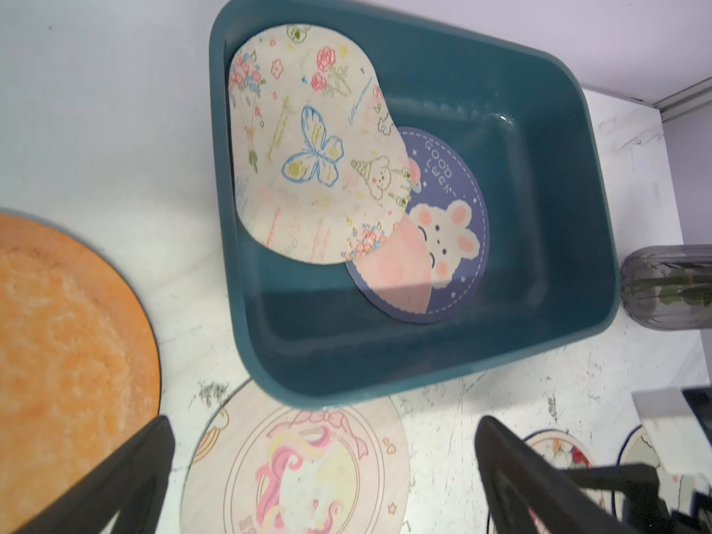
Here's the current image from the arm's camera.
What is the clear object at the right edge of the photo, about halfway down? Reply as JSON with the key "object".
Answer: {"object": "clear glass or plastic container with green stems inside"}
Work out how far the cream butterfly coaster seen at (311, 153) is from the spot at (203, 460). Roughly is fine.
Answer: 22 cm
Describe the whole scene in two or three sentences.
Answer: A rounded rectangular teal bin sits on a white marble-patterned surface, holding two illustrated mats that overlap. Around it are a round orange item, more decorated round mats and a clear container with stems. Dark gripper fingers reach in from the bottom of the view.
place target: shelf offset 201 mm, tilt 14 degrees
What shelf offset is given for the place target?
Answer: The shelf offset is 201 mm.
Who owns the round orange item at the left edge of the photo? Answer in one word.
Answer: Unknown
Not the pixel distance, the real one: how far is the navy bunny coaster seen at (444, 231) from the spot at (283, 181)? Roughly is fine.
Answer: 16 cm
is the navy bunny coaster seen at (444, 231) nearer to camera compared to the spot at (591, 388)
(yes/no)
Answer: yes
